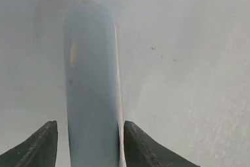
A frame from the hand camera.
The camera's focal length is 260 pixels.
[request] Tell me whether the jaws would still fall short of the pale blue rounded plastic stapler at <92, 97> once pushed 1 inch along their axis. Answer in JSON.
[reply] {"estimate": false}
